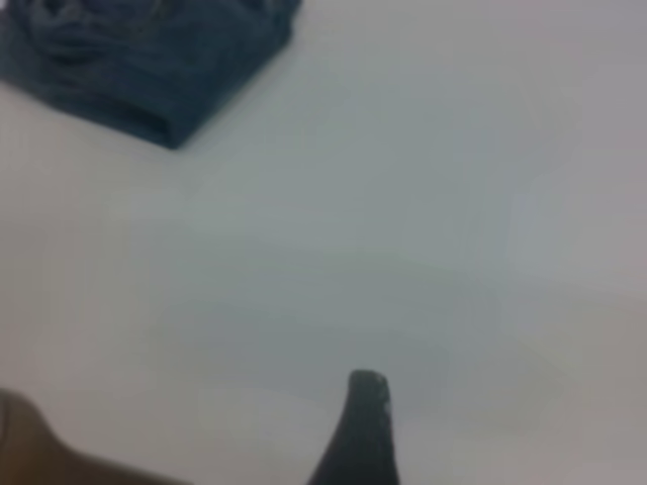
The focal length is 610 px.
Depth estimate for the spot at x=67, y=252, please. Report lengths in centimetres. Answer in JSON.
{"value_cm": 46.2}
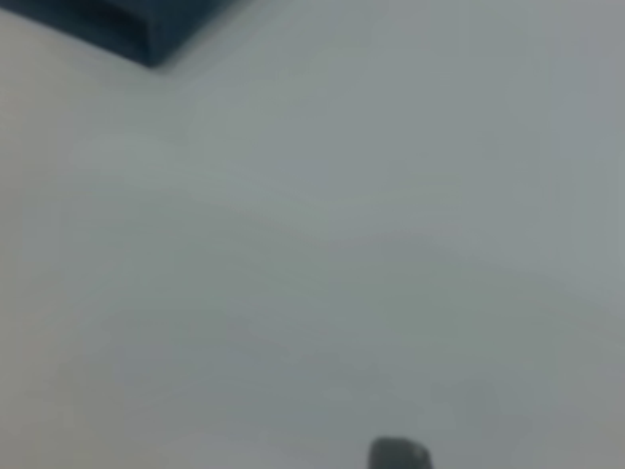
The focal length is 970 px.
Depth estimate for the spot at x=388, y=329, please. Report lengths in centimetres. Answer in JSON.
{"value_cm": 43.2}
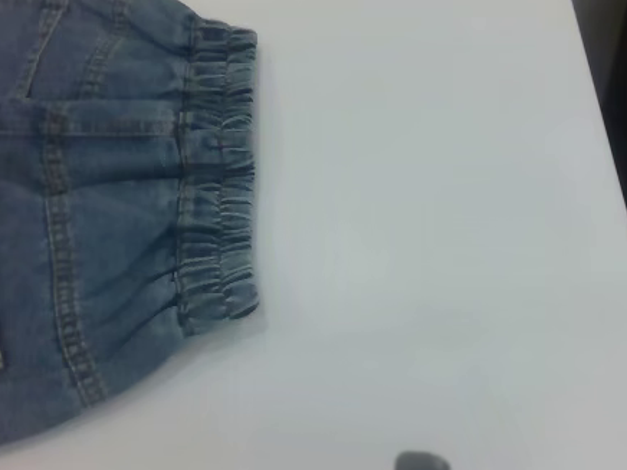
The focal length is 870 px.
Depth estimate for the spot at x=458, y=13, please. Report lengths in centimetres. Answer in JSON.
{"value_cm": 57.2}
